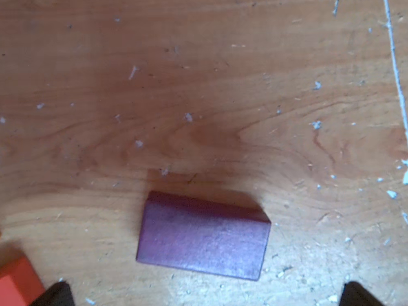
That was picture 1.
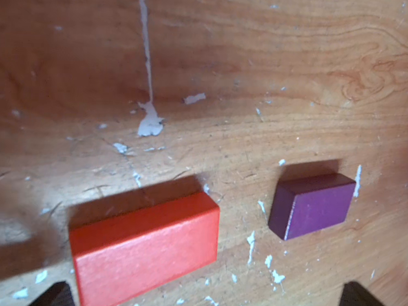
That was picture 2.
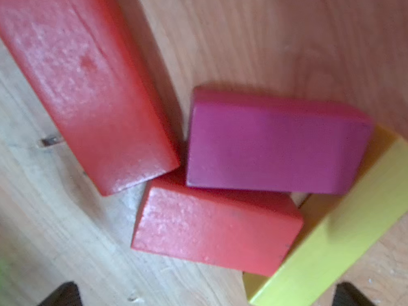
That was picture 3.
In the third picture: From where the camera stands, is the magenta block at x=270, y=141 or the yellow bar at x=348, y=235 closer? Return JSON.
{"answer": "magenta block"}
